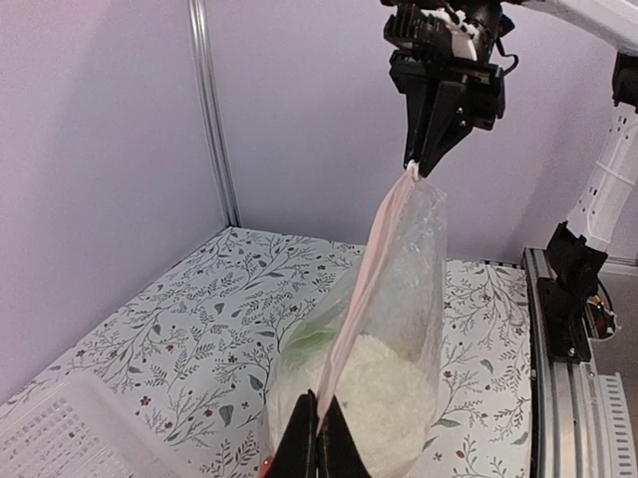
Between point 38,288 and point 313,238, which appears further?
point 313,238

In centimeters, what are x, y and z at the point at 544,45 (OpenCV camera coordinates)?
(40.6, -33.6, 44.3)

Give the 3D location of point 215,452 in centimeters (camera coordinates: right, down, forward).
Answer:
(-11.5, 25.2, 32.6)

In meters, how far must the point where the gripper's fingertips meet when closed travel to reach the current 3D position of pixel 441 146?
0.24

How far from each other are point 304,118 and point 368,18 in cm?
25.4

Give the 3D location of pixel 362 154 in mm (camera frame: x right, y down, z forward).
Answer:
(97, -167, 693)

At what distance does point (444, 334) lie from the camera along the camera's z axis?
461 millimetres

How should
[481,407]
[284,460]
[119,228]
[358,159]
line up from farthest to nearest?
1. [358,159]
2. [119,228]
3. [481,407]
4. [284,460]

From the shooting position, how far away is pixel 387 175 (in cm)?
69.1

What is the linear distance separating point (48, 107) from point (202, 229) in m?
0.48

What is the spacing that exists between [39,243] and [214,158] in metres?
0.48

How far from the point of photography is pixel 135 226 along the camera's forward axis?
0.63 m

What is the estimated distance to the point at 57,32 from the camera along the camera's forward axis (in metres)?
0.39

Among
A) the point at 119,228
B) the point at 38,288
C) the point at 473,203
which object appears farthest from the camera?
the point at 473,203

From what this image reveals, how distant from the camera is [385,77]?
1.963ft

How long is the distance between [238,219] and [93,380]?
647mm

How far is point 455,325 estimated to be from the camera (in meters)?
0.47

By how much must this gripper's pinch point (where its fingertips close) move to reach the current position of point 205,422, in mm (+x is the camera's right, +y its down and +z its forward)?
(-137, 182, 270)

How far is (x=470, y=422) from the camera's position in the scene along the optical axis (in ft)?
1.07

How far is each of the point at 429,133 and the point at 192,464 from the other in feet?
1.37

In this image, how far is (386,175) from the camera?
692mm

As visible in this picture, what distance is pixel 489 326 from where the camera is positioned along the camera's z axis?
0.46m

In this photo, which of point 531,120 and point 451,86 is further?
point 531,120

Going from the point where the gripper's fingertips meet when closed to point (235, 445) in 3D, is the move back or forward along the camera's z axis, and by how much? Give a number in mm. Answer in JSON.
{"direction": "forward", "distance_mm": 241}

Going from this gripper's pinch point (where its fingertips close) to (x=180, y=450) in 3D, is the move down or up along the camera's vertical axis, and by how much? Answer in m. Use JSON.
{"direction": "down", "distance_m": 0.206}

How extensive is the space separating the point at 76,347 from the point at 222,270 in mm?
336

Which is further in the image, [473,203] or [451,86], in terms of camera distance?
[473,203]
